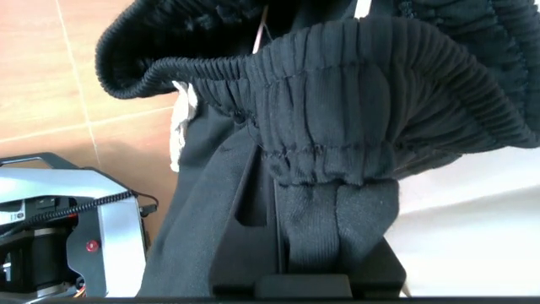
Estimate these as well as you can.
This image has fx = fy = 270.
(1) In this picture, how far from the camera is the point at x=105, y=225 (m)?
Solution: 0.725 metres
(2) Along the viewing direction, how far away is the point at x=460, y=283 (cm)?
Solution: 82.7 centimetres
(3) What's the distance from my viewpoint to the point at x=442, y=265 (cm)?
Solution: 85.8 centimetres
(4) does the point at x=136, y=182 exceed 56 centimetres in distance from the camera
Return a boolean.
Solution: true
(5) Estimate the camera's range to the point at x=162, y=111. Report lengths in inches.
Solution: 44.2 inches
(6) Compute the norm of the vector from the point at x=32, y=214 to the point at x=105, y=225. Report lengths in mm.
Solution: 186 millimetres
